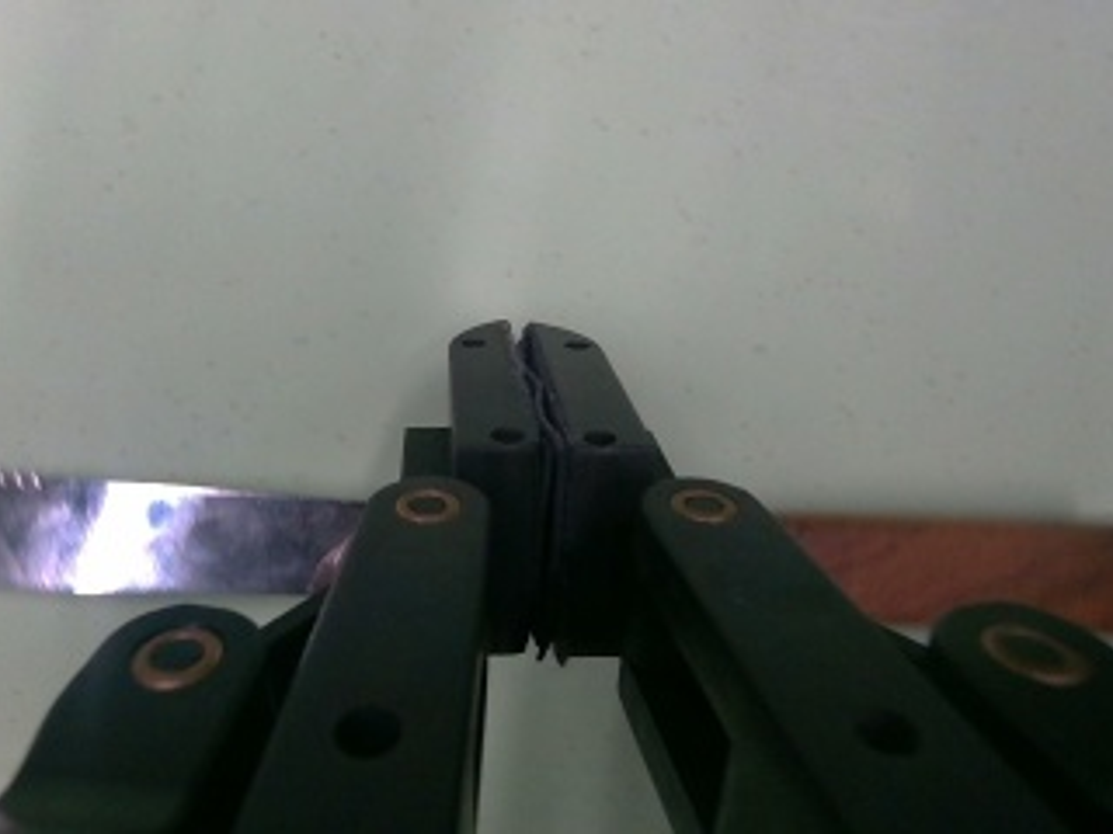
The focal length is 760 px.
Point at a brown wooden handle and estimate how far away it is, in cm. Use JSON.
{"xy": [982, 564], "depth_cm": 10.2}
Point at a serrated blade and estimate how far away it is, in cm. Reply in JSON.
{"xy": [57, 529], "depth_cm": 10.8}
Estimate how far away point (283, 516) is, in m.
0.104
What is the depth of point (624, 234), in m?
0.113
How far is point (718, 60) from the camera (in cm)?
11.5
